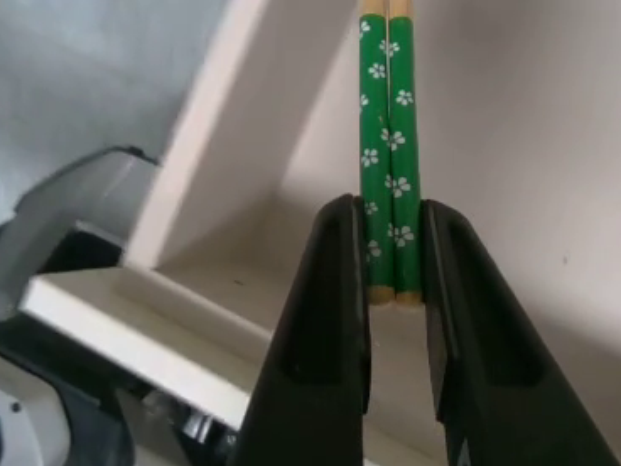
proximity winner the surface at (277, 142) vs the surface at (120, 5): The surface at (277, 142).
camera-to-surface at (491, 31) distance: 386 millimetres.
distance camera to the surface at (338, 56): 407 millimetres.
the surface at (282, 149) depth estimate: 398 millimetres.
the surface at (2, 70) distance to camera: 947 millimetres.
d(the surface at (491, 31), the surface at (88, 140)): 705 millimetres.
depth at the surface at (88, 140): 902 millimetres.
